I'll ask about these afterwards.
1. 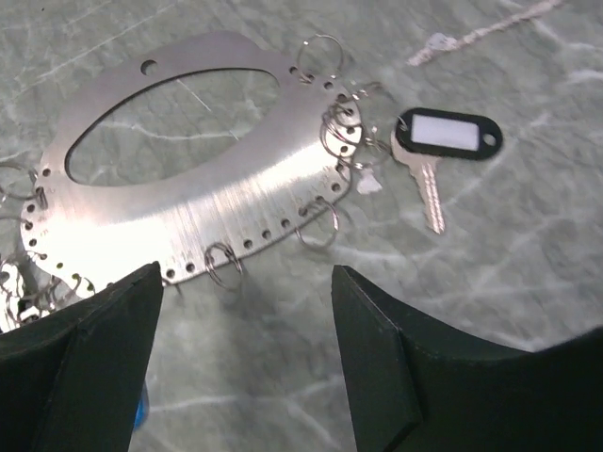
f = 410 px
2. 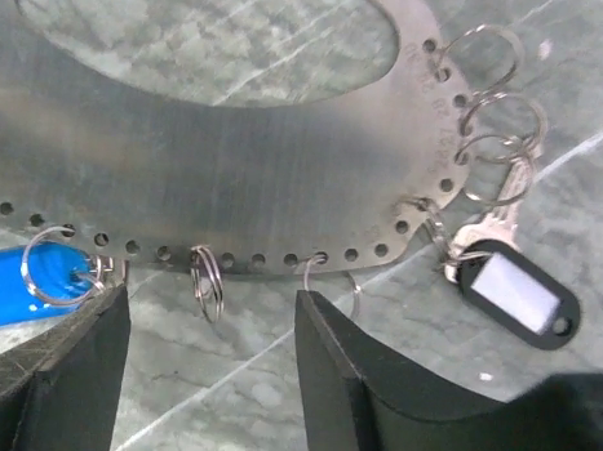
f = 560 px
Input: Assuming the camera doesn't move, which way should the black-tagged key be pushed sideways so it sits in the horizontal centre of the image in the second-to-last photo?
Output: left
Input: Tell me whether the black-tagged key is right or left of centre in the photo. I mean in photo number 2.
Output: right
